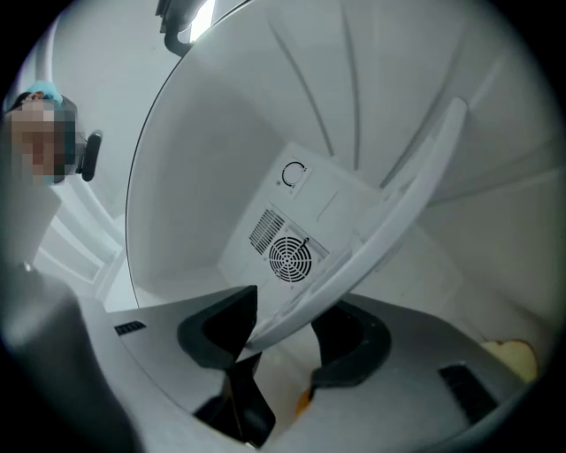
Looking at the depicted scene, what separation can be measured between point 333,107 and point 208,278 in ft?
1.179

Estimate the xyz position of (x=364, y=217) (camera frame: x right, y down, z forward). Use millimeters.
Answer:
(114, -11, 172)

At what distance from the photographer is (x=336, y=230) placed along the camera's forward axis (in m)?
0.192

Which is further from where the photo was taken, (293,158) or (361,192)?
(293,158)

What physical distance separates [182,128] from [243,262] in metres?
0.257

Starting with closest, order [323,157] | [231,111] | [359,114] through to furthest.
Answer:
[359,114] → [231,111] → [323,157]

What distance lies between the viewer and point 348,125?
8.8 cm

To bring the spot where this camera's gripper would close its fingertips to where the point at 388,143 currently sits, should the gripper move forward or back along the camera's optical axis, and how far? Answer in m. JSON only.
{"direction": "back", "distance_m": 0.032}

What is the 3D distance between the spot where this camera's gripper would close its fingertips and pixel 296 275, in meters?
0.116

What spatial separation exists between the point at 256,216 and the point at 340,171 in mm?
172

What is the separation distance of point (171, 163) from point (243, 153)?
103 millimetres

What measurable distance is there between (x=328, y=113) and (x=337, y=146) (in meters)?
0.052

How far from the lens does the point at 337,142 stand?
128 millimetres

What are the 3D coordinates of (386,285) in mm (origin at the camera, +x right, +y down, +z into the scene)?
(147, 87, 155)

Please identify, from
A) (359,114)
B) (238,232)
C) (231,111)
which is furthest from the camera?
(238,232)

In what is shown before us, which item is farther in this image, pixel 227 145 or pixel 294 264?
pixel 294 264

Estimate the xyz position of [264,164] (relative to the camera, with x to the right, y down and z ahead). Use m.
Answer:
(-0.034, -0.109, 0.227)

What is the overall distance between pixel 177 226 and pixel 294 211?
193mm

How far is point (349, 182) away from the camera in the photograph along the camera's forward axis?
180 millimetres

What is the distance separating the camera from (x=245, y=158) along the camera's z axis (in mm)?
194

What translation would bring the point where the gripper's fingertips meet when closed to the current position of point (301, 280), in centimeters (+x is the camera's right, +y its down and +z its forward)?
(3.6, 3.9, 10.5)

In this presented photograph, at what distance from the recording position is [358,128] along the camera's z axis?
0.274 ft

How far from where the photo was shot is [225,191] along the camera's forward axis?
0.208 meters

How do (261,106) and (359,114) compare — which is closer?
(359,114)

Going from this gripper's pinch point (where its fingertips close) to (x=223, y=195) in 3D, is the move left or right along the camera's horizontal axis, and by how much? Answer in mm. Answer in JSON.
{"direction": "left", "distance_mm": 94}

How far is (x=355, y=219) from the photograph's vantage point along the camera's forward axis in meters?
0.179

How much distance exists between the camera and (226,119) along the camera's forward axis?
0.438 ft
